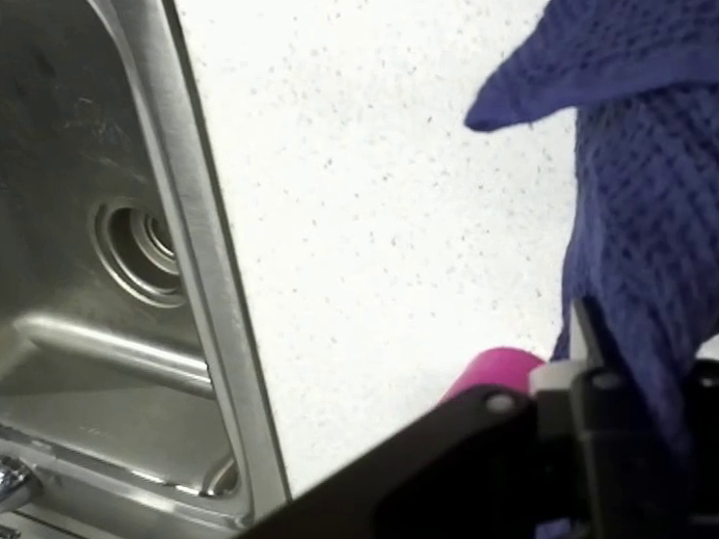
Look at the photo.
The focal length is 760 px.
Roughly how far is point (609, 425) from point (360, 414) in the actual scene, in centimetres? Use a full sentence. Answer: Measured in 3D, the distance from point (609, 425) to point (360, 414) is 36.9 centimetres.
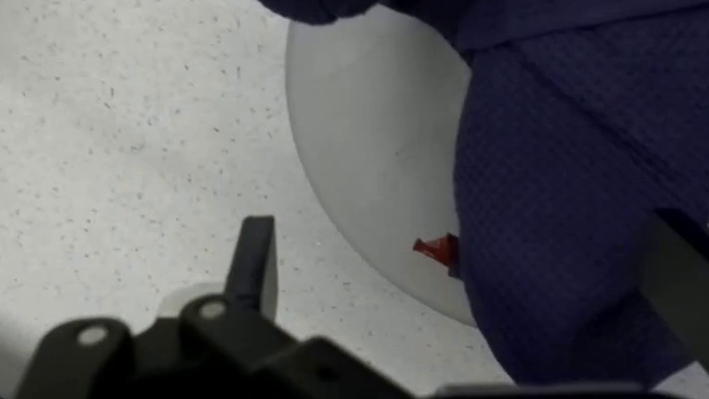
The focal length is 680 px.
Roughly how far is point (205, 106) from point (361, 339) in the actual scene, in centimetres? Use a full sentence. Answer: Measured in 3D, the distance from point (205, 106) to point (361, 339) is 15.6 centimetres.
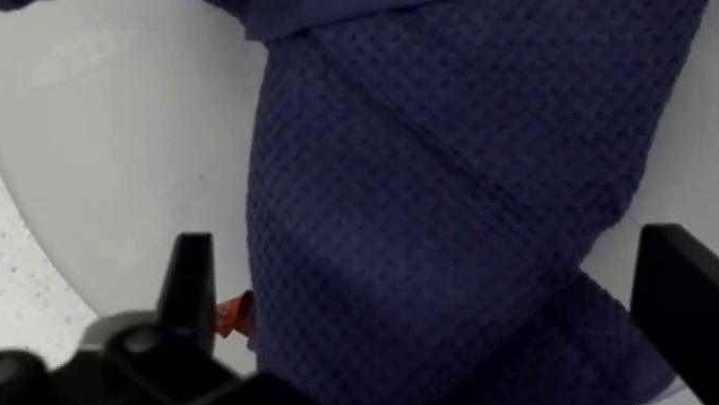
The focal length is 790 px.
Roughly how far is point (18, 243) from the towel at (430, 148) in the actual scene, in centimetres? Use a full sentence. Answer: Measured in 3D, the distance from point (18, 243) to the towel at (430, 148) is 20.2 centimetres.
